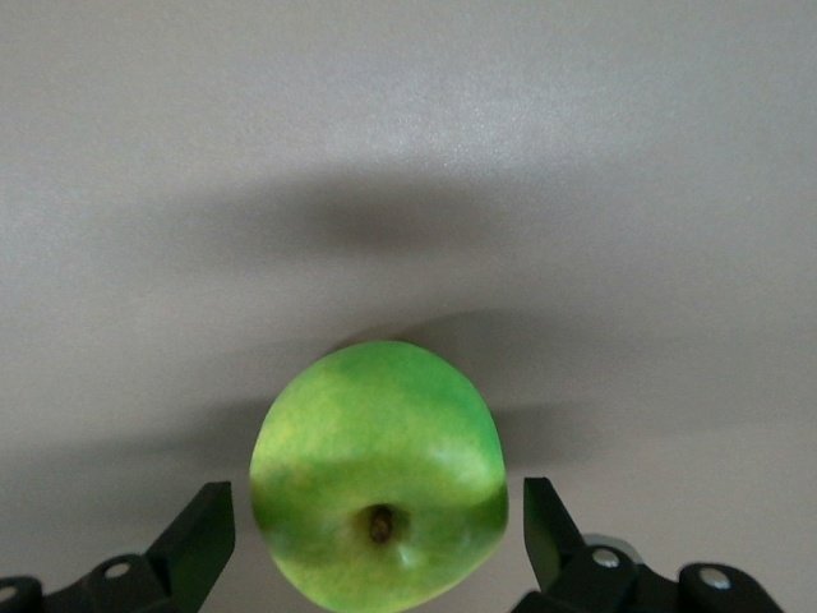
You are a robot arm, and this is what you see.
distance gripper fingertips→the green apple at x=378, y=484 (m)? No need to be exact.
0.04
